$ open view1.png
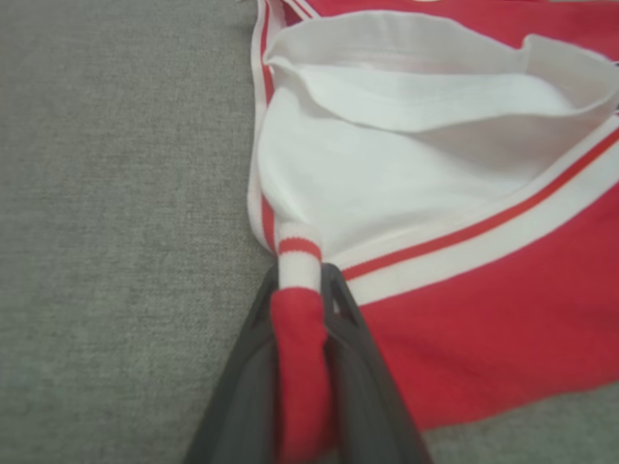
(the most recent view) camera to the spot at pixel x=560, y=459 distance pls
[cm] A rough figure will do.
8 cm.

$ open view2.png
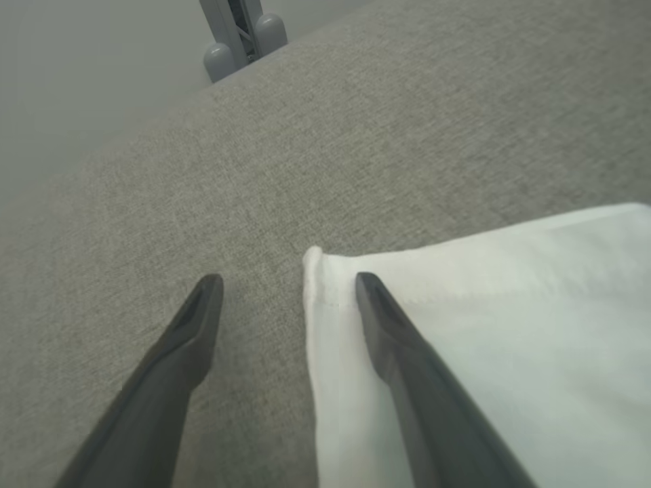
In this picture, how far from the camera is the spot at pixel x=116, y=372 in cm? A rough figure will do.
9 cm.

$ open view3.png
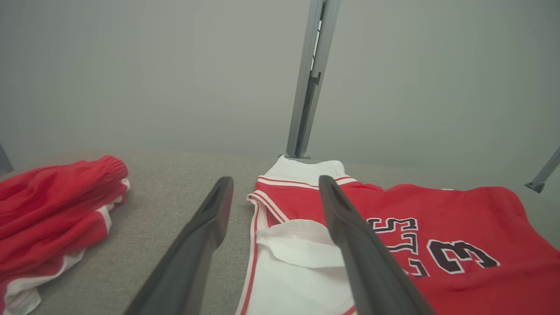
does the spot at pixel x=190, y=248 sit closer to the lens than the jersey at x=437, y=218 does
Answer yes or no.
Yes.

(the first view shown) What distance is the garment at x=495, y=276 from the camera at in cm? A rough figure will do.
10 cm.

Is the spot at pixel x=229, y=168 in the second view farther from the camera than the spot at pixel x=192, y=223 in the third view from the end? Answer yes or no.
Yes.

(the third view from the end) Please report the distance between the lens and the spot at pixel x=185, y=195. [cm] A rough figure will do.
11 cm.

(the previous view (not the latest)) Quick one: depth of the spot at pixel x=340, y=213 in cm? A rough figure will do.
11 cm.

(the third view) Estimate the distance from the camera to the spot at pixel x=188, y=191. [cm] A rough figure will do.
28 cm.

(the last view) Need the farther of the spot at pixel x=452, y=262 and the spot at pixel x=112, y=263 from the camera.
The spot at pixel x=452, y=262.

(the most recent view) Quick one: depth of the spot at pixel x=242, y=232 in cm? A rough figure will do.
23 cm.

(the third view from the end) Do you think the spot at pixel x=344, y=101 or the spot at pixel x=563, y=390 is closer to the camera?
The spot at pixel x=563, y=390.

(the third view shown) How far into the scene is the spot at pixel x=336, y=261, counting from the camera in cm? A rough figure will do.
19 cm.

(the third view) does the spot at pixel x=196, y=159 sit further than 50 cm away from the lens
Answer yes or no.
No.

